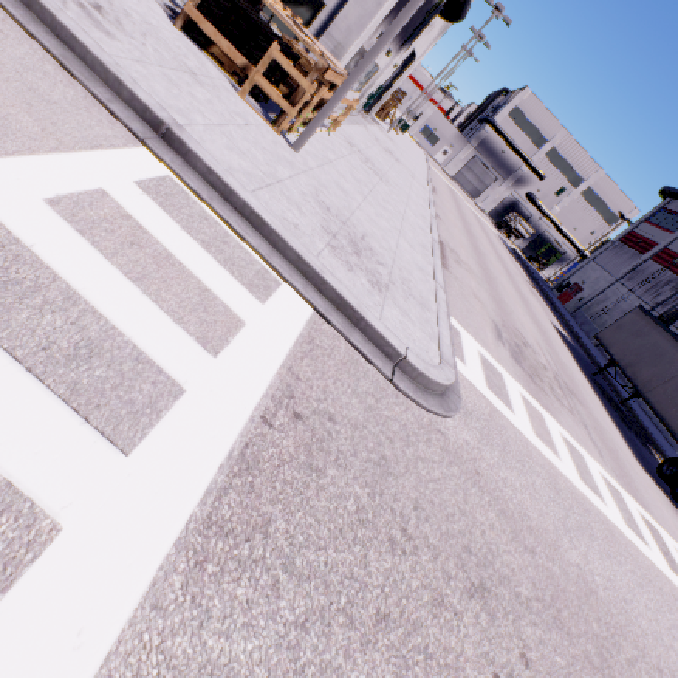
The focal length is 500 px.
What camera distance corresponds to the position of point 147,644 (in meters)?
2.24

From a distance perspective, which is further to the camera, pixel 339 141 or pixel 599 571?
pixel 339 141

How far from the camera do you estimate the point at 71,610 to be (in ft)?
6.85

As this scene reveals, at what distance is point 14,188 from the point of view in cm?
361

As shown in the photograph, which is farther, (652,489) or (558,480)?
(652,489)

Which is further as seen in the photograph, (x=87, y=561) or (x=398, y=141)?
(x=398, y=141)

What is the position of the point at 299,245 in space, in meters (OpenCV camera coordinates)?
(-0.56, -1.24, 6.61)

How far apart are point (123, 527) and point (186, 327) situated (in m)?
1.91

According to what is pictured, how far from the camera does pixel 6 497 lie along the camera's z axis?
7.15 feet

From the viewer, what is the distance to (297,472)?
3921 mm

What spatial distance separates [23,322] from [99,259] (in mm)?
1081

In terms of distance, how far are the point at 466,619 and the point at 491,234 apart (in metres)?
51.0

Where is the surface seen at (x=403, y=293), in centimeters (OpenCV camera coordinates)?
(110, -81, 903)

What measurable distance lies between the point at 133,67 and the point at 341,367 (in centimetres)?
500

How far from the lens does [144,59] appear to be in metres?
7.14

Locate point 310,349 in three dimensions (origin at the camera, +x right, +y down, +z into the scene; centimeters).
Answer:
(-35, 12, 551)

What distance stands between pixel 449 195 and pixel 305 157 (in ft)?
120

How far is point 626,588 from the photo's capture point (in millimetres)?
8014

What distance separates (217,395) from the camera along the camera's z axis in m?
3.80

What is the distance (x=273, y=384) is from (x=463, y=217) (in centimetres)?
3695

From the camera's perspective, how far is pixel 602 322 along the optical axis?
45751mm

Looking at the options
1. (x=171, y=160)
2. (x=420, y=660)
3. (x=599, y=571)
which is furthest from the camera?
(x=599, y=571)

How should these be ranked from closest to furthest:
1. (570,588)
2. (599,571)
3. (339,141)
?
(570,588) → (599,571) → (339,141)
